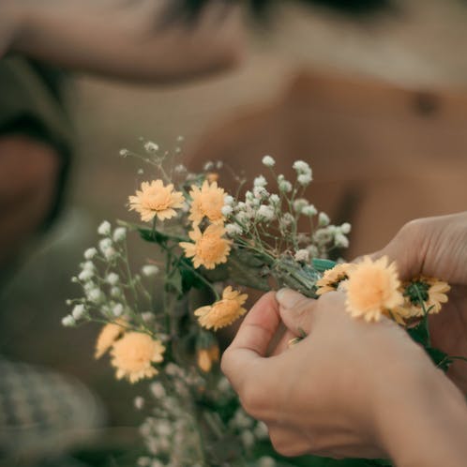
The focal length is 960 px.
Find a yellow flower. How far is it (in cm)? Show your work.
Position in the image: (372, 289)
Edges: (365, 320), (383, 256)
Apparent size = sqrt((383 - 365)^2 + (320 - 256)^2) = 66 px
Actual size: about 3.3 cm
Distance from the camera = focal length * actual size / apparent size = 960 * 3.3 / 66 = 48.0 cm
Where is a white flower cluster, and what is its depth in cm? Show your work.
Position in the image: (283, 217)
Edges: (227, 196), (349, 243)
Apparent size = sqrt((349 - 227)^2 + (243 - 196)^2) = 131 px
Actual size: about 7.6 cm
Distance from the camera = focal length * actual size / apparent size = 960 * 7.6 / 131 = 55.7 cm
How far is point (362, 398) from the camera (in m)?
0.455
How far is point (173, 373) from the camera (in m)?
0.604
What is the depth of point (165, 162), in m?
0.579
